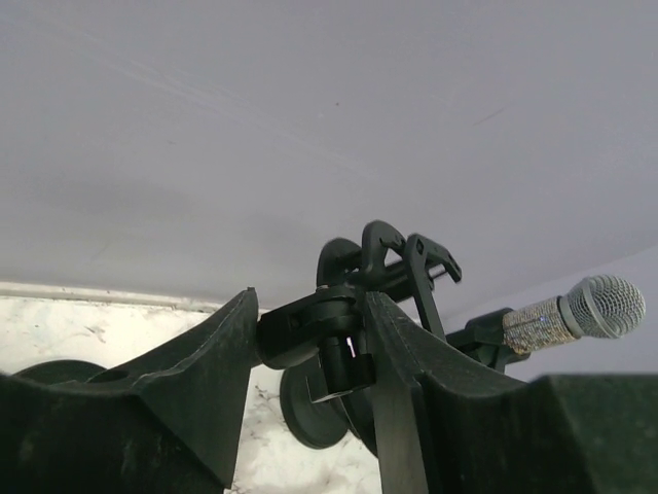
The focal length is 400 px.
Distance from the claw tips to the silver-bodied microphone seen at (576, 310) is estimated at 26 centimeters.
